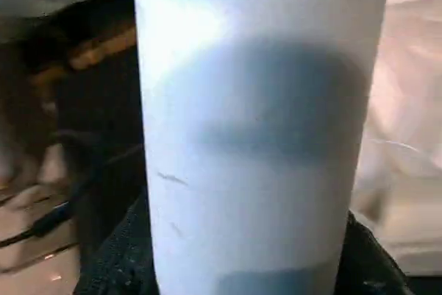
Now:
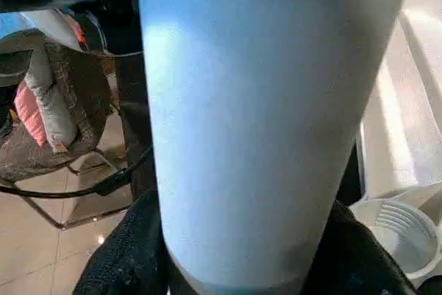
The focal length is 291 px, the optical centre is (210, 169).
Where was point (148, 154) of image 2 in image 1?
[91, 183]
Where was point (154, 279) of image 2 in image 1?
on the gripper
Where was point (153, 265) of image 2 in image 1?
on the gripper
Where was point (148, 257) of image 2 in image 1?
on the gripper
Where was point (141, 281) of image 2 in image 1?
on the gripper
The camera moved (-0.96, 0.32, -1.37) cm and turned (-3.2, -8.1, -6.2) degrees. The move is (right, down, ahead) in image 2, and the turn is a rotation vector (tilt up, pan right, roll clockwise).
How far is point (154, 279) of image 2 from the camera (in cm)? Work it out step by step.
Match in image 1: it moves with the camera, so can't triangulate
Depth ≈ 6.9 cm
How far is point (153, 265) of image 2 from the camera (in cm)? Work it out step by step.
Match in image 1: it moves with the camera, so can't triangulate
Depth ≈ 6.8 cm
